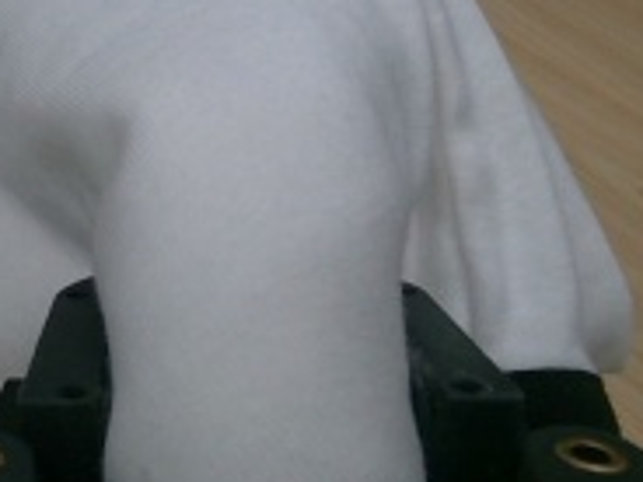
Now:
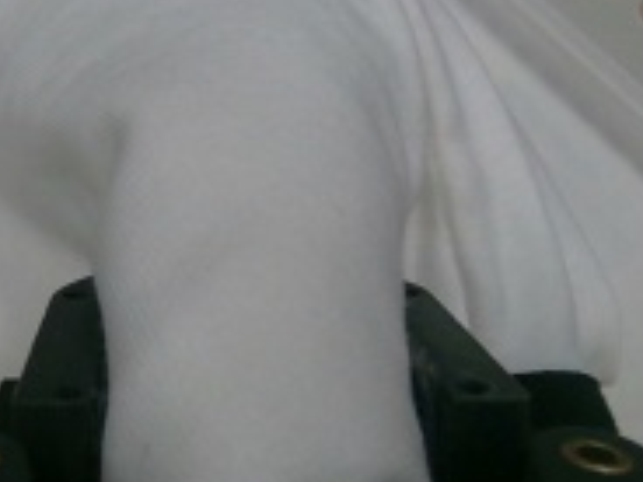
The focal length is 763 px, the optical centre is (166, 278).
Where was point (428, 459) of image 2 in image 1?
on the gripper
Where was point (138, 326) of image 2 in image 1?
moved
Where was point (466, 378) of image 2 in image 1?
on the gripper
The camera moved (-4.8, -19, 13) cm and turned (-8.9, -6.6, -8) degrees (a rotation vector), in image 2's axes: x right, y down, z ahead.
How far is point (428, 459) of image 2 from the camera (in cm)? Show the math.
In image 1: it moves with the camera, so can't triangulate
Estimated depth ≈ 7.0 cm
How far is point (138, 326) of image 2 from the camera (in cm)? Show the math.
In image 1: it moved, so can't triangulate
Estimated depth ≈ 7.1 cm
